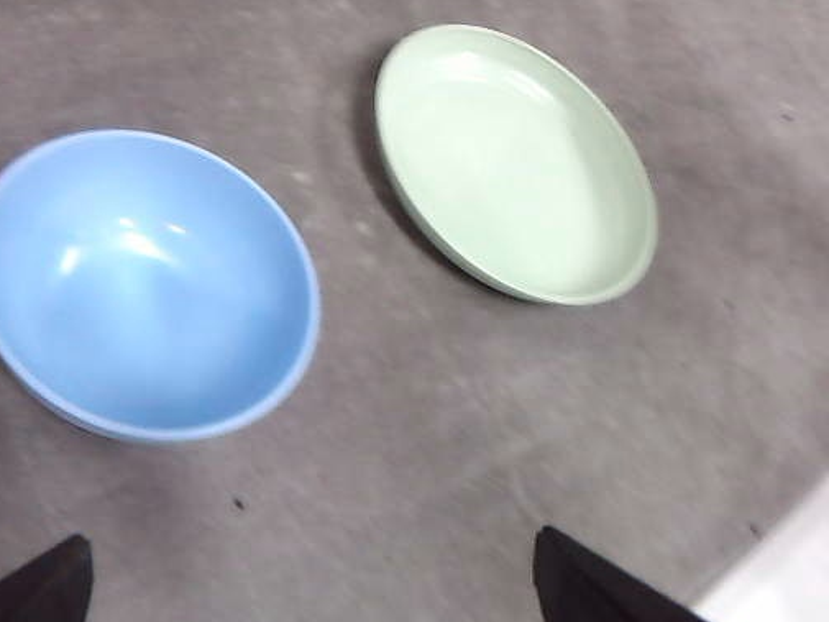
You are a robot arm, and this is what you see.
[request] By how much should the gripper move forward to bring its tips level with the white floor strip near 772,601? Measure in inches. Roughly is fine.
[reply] 10 in
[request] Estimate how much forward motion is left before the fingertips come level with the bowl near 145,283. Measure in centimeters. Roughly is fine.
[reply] 23 cm
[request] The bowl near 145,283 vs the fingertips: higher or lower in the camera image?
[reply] higher
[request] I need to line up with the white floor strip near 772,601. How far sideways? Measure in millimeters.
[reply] 262 mm right
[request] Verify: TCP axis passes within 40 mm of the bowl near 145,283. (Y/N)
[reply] N
